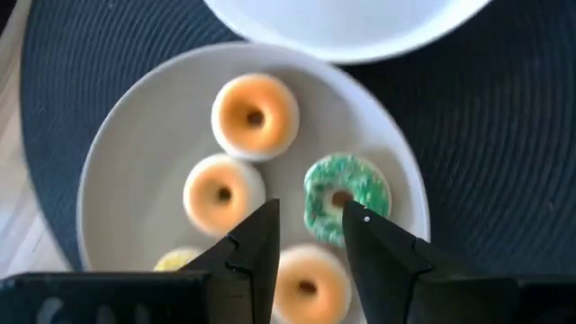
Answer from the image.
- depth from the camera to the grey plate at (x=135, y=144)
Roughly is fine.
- About 18 centimeters.
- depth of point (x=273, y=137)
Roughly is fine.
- About 16 centimeters.
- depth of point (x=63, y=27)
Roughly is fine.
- About 20 centimeters.
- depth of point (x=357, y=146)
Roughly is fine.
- About 16 centimeters.
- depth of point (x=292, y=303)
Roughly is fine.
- About 16 centimeters.
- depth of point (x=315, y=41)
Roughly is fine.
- About 17 centimeters.
